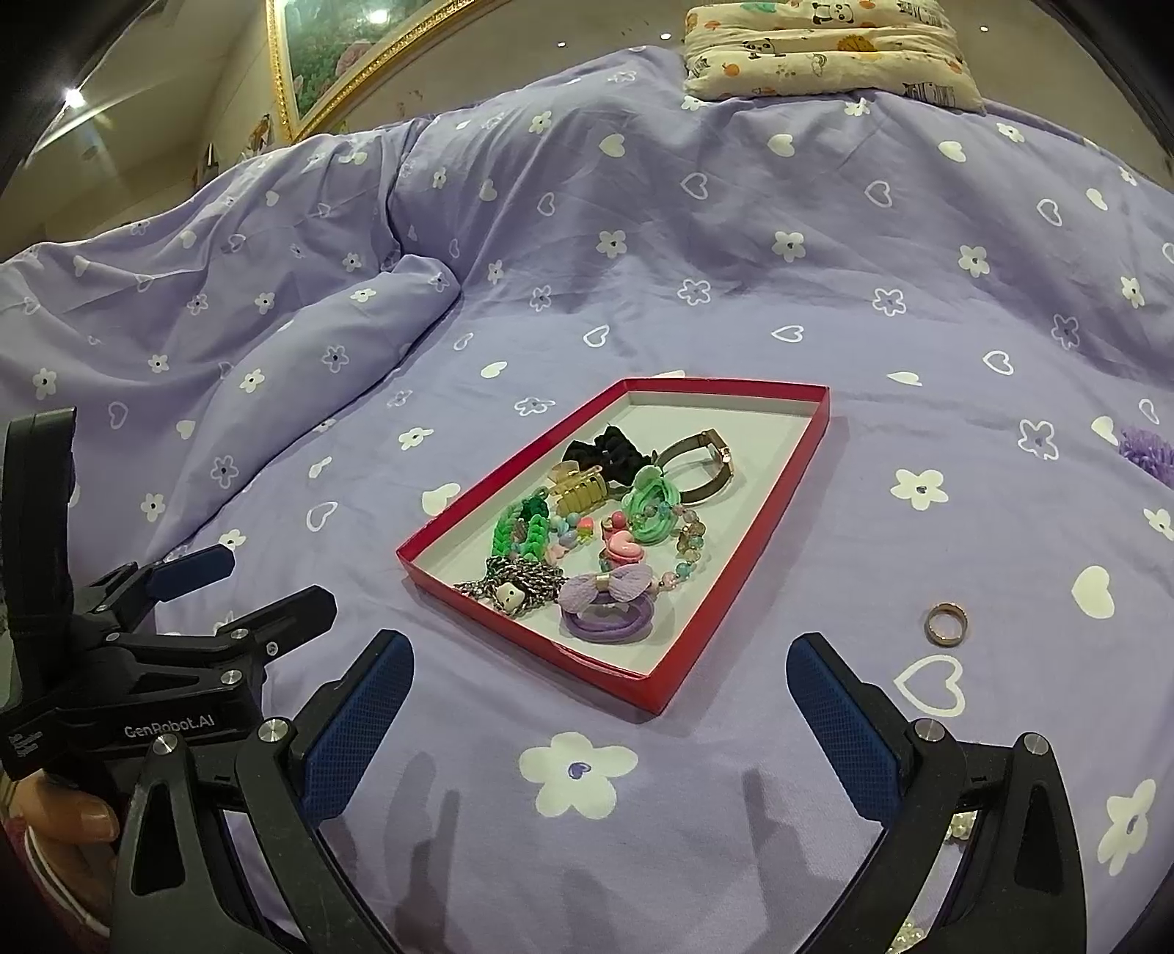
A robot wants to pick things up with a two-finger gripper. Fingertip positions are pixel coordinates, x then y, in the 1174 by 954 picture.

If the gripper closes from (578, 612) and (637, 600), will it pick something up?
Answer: No

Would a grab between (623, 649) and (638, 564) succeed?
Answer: Yes

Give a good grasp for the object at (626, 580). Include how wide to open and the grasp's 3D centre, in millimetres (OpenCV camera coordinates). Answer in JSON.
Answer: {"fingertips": [[532, 599], [688, 600]], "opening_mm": 81, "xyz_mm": [6, 49, 225]}

